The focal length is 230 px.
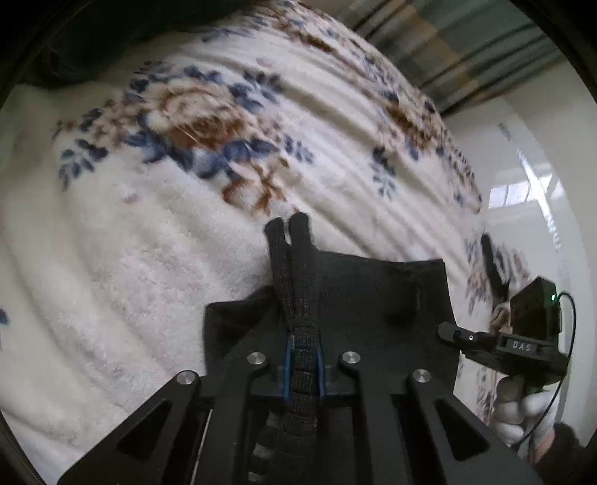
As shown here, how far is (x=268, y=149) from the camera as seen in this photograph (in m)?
0.184

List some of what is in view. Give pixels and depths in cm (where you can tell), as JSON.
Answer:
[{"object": "white floral blanket", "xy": [149, 261], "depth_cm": 11.3}, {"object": "small black garment", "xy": [377, 310], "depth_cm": 19.5}, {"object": "white glossy floor", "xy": [522, 179]}]

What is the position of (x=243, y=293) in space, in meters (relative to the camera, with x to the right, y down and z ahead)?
(-0.038, 0.026, 0.144)

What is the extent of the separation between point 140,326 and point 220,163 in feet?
0.412

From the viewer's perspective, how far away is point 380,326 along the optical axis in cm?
19.1

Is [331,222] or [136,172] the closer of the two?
[136,172]

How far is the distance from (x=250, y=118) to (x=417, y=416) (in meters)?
0.233

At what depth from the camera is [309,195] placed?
0.651ft

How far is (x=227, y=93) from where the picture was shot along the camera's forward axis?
17.2 cm

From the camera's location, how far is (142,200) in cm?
11.7

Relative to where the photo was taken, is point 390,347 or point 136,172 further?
point 390,347

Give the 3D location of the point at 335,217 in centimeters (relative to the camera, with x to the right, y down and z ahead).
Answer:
(3.2, -3.3, 21.0)

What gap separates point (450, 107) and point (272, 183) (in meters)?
1.362

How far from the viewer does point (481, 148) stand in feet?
2.492

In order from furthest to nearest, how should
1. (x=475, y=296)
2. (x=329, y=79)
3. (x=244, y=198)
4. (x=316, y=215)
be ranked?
(x=475, y=296), (x=329, y=79), (x=316, y=215), (x=244, y=198)

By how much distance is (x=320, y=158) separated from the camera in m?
0.219

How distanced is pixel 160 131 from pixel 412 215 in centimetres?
31.1

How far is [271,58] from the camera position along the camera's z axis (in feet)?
0.716
